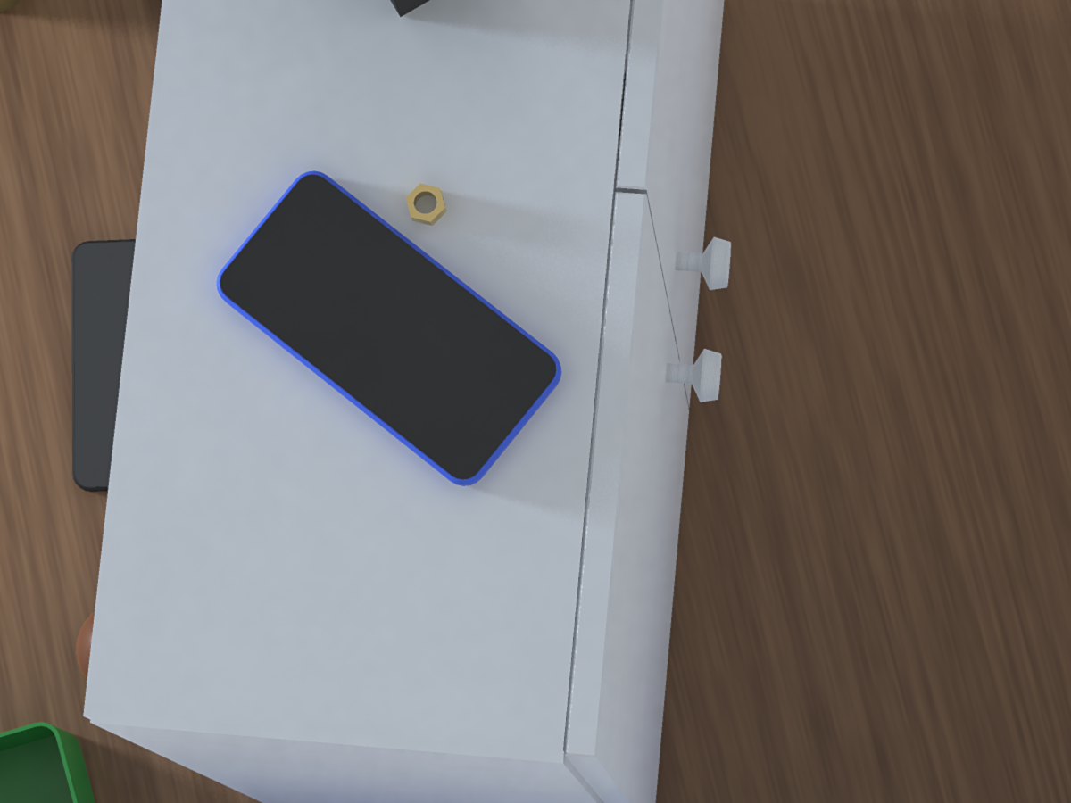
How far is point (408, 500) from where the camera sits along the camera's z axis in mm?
1707

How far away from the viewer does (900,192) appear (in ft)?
7.596

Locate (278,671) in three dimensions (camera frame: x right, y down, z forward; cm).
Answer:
(-11.4, 12.0, 169.8)

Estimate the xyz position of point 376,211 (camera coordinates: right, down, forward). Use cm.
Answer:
(-7.2, -8.6, 173.0)

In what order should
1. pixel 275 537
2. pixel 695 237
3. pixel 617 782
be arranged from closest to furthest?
pixel 275 537 → pixel 617 782 → pixel 695 237

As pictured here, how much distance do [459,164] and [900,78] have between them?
0.655 metres

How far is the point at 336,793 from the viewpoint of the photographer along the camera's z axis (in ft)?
6.789

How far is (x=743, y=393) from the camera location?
230.1 centimetres

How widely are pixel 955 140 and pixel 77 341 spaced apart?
21.52 inches

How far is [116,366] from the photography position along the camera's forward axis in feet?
7.623

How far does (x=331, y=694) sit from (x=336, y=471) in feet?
0.328

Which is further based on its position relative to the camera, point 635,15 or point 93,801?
point 93,801

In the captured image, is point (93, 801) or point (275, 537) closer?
point (275, 537)

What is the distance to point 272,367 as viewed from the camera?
1721 millimetres

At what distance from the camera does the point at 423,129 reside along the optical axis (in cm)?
173.5

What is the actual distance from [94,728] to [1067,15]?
0.729 meters

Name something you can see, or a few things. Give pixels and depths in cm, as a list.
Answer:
- nut (430, 216): 171.9 cm

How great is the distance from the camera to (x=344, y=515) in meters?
1.708
